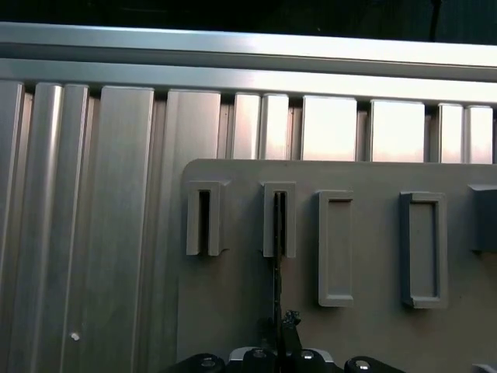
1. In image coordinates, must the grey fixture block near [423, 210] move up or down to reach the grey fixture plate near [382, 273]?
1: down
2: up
1
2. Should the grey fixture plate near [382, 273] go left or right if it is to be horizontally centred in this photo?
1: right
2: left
2
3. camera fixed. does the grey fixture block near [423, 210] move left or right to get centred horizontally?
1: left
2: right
1
